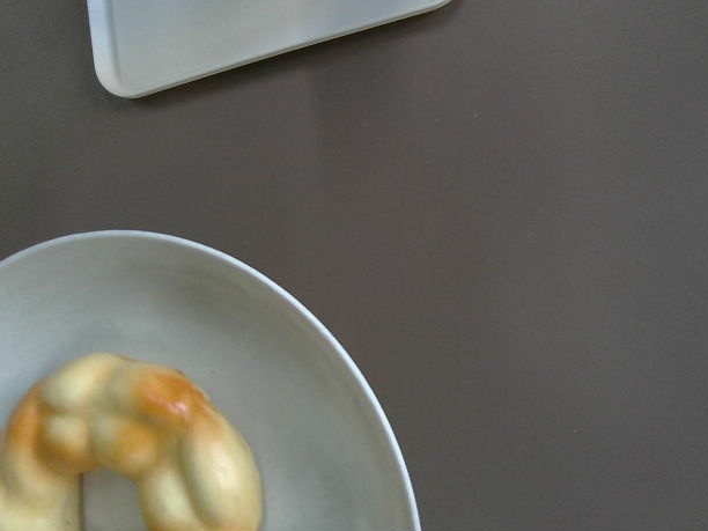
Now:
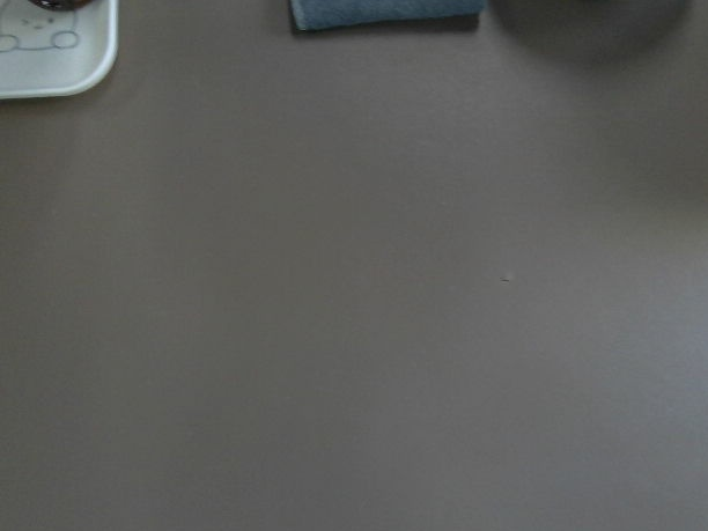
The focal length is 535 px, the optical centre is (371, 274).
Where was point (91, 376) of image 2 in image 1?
[505, 263]
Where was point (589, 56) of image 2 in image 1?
out of view
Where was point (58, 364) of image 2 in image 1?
[471, 257]
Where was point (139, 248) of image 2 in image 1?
[531, 137]
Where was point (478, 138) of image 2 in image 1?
out of view
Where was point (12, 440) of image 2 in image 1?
[439, 330]
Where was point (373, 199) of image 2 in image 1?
out of view
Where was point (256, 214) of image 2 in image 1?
[648, 81]
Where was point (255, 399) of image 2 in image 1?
[680, 263]
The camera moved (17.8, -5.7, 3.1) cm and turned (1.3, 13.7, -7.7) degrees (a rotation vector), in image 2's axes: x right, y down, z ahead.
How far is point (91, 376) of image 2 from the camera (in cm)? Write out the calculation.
Match in image 1: (505, 263)
Lens distortion: small
With the camera's turn undone = (505, 263) rotated by (-1.3, -13.7, 7.7) degrees = (374, 284)
Shift in x = 374 − 91 = 283 px
Pixels from centre = 374 − 371 = 3 px
Depth = (focal length × move right − pixels from centre × move ahead) ÷ shift = (535 × 17.8 − 3 × 3.1) ÷ 283 = (9523 − 9.3) ÷ 283 = 9513.7 ÷ 283 = 33.6 cm
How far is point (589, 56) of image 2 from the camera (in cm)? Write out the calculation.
Match in image 1: out of view, so can't triangulate
Depth ≈ 34.5 cm
